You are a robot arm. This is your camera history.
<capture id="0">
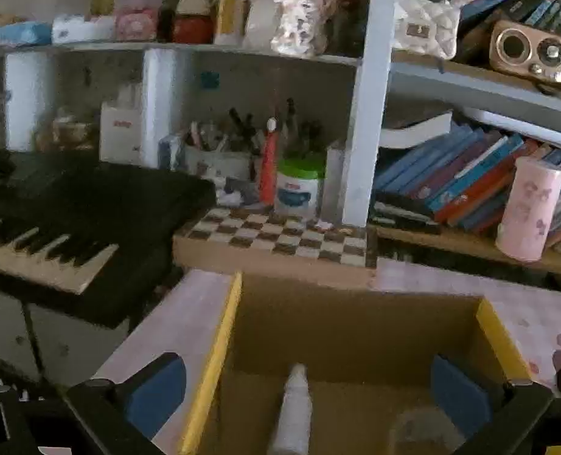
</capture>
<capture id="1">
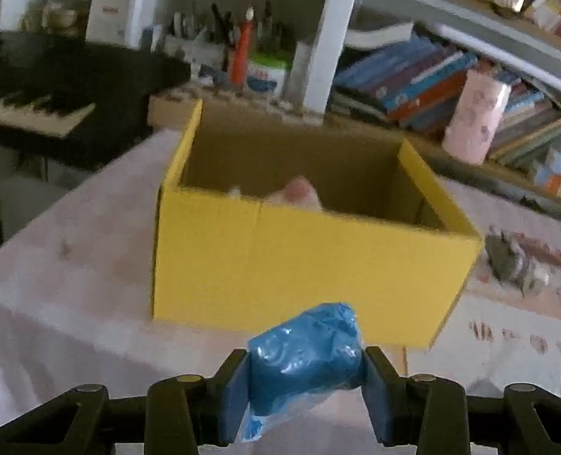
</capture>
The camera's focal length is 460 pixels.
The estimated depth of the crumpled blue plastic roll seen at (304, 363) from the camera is 125 mm.
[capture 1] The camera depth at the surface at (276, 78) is 853 mm.
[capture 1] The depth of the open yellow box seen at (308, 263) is 315 mm.
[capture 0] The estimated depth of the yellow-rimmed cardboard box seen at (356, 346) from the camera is 425 mm.
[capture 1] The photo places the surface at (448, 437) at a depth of 71 mm.
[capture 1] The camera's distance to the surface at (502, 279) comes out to 511 mm.
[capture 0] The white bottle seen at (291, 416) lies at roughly 347 mm from the camera.
